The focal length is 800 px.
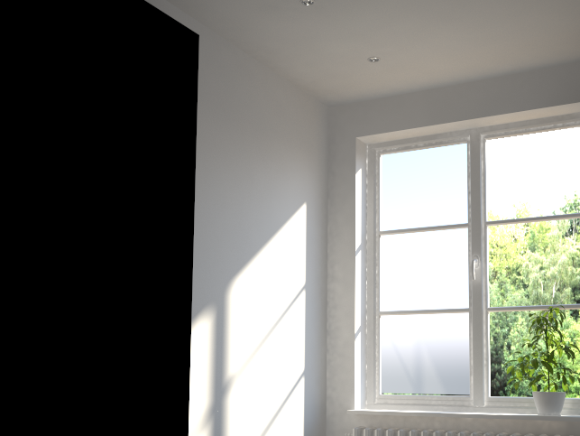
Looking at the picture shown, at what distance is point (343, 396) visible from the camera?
14.3ft

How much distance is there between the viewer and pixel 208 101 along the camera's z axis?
3.69m

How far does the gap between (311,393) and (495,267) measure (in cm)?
820

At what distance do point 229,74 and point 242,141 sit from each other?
315 mm

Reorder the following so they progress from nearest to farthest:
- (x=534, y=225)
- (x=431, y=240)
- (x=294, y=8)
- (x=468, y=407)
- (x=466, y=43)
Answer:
1. (x=294, y=8)
2. (x=466, y=43)
3. (x=468, y=407)
4. (x=431, y=240)
5. (x=534, y=225)

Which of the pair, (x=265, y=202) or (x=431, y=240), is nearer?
(x=265, y=202)

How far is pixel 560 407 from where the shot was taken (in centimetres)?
376

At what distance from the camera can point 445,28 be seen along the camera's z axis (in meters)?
3.71

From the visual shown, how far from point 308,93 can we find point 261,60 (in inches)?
19.9

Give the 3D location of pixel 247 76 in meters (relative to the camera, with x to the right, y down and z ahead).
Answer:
(-0.21, -0.69, 4.00)

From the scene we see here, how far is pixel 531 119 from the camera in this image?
428 cm

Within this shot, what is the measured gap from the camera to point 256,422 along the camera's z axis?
3.77m

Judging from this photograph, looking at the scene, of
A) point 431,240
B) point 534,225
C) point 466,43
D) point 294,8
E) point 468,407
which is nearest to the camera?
point 294,8

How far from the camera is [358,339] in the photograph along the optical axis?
4.42 m

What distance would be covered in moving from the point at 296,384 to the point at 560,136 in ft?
30.7

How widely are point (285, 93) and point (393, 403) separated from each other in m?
1.79

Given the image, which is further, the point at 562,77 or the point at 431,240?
the point at 431,240

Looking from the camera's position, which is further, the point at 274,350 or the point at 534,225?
the point at 534,225

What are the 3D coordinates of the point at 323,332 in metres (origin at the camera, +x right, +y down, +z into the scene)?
(0.19, 0.64, 4.44)

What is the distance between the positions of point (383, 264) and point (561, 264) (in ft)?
26.6

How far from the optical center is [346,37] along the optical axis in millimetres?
3819

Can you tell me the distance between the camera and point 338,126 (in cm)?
469

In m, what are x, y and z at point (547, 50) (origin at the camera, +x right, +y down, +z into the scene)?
(1.23, -0.80, 3.93)
